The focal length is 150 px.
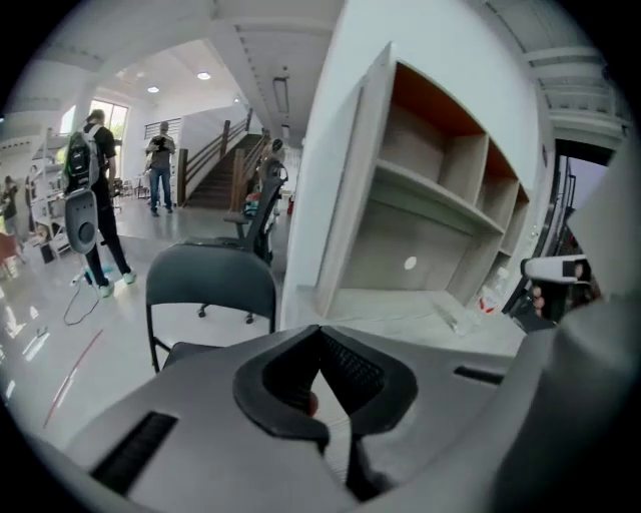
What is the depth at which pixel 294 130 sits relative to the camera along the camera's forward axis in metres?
3.657

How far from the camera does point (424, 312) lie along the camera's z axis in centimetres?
42.9

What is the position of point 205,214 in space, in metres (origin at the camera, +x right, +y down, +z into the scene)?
(-2.371, -0.834, 2.644)

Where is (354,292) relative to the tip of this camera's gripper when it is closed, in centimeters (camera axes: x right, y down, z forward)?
(10.2, 6.7, 36.4)

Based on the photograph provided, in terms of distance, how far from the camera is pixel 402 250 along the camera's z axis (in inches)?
18.08

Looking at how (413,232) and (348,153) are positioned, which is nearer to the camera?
(348,153)

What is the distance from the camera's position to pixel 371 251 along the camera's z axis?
1.447ft

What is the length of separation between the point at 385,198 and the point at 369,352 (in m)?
0.387

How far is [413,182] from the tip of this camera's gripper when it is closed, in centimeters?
30.0

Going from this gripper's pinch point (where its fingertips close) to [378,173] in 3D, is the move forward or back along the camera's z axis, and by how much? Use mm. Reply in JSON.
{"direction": "forward", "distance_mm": 165}

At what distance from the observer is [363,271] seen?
0.466 m

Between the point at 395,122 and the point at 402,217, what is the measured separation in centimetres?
26.4

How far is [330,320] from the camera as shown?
13.55 inches

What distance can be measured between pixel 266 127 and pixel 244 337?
17.805ft

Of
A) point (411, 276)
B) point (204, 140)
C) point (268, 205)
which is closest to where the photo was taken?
point (411, 276)

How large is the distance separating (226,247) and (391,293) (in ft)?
1.873

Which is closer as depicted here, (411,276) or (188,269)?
(188,269)

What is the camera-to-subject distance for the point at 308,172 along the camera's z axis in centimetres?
34.2

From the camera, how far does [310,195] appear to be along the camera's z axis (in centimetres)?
36.3

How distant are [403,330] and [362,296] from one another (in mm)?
160

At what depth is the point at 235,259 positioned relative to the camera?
0.411 m

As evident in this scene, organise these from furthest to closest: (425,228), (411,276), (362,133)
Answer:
(411,276), (425,228), (362,133)

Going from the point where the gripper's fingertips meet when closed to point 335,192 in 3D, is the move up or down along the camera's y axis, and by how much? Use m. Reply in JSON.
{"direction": "up", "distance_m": 0.203}

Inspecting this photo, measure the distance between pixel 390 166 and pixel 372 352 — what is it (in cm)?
26.8

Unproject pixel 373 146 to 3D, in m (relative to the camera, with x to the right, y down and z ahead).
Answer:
(0.086, -0.177, 0.208)

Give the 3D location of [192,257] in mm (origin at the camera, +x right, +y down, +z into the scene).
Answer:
(-378, 6, 371)

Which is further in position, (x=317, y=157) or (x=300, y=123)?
(x=300, y=123)
